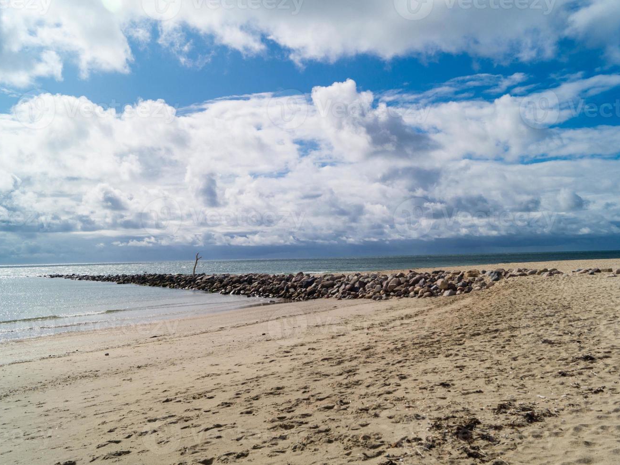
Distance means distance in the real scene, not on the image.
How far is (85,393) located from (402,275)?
19658mm

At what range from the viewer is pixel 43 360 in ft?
35.6

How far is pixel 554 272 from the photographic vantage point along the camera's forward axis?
19.8m

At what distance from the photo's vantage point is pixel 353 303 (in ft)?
64.4

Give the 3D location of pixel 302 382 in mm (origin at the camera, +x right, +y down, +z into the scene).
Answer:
(-125, 2716, 6761)

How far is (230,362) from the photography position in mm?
8882

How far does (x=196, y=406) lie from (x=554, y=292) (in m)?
13.2

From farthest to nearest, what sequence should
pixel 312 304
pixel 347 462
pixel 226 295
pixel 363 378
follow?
pixel 226 295 → pixel 312 304 → pixel 363 378 → pixel 347 462

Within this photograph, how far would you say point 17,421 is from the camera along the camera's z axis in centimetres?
643

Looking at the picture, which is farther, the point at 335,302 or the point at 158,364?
the point at 335,302

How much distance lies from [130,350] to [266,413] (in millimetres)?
7433

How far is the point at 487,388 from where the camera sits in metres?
5.72

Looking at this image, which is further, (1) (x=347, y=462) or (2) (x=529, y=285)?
(2) (x=529, y=285)

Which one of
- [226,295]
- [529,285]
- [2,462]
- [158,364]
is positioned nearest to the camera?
[2,462]

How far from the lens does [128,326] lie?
1664 cm

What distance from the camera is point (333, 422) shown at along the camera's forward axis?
5.09 meters

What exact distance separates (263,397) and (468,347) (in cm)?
457

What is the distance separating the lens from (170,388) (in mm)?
7245

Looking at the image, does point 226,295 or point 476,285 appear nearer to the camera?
point 476,285

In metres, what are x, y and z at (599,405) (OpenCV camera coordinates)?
(3.89, 2.33, 4.90)

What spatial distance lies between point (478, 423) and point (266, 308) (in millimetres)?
16719

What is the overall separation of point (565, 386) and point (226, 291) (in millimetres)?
30449

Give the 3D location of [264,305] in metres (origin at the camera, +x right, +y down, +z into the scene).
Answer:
(-2.72, 4.45, 22.75)
